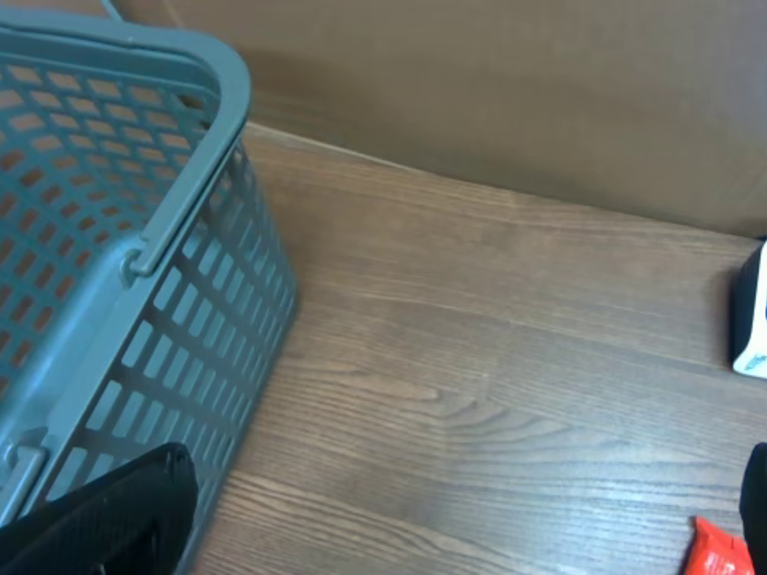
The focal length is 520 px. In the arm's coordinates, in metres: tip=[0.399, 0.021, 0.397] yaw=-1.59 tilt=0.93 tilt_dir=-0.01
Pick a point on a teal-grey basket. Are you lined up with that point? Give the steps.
Teal-grey basket: pixel (123, 280)
Where the gripper would land if lowered vertically: (461, 539)
Error right in the image ≈ -0.182 m
Error up in the image ≈ 0.116 m
Image right, in the arm's axes = (cos(yaw), sin(yaw)) = (cos(-1.59), sin(-1.59)) = (-0.019, -1.000)
Image up, in the arm's axes = (-sin(yaw), cos(yaw)) = (1.000, -0.019)
Move = error right * image right + error up * image up = -0.182 * (-0.019, -1.000) + 0.116 * (1.000, -0.019) = (0.119, 0.180) m
Goal = tip + move = (0.399, 0.021) + (0.119, 0.180) = (0.518, 0.201) m
Distance to move = sqrt(0.119^2 + 0.180^2) = 0.216 m
Lined up (within 0.02 m)? 0.216 >= 0.02, so no
